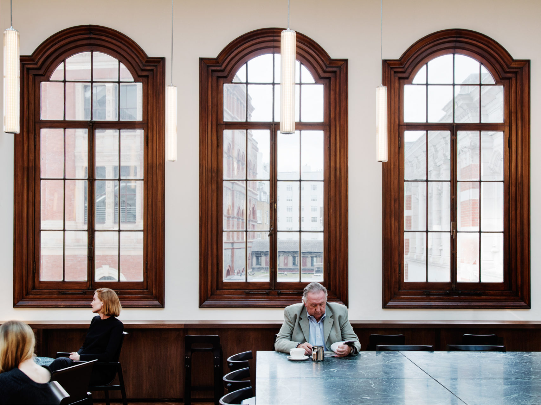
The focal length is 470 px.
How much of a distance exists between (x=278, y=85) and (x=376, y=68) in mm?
1221

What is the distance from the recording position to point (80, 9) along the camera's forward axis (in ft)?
18.8

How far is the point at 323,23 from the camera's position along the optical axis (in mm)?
5805

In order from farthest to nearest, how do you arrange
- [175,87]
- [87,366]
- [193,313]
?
[193,313], [175,87], [87,366]

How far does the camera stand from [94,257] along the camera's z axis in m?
5.73

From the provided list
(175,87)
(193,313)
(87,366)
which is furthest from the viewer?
(193,313)

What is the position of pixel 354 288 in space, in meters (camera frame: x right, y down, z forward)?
(1.01, 1.03, 5.70)

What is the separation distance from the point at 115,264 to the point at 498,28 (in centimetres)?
553

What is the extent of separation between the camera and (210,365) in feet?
17.7

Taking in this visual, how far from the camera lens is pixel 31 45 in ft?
18.7

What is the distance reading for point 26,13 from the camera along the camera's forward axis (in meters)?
5.72

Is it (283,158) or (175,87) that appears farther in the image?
(283,158)

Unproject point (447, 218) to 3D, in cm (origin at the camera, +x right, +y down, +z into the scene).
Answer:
(220, 20, 588)

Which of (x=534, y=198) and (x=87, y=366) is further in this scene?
(x=534, y=198)

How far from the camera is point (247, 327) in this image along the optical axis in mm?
5320

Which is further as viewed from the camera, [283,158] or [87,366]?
[283,158]

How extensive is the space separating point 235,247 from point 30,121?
9.56 feet

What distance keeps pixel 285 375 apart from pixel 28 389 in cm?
165

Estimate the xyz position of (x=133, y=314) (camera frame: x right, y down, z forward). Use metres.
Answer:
(-1.62, 1.33, 5.61)

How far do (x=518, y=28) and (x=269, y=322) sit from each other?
4.71 metres

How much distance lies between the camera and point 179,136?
5688mm

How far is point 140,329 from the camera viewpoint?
17.5 ft

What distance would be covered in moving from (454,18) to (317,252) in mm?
3348
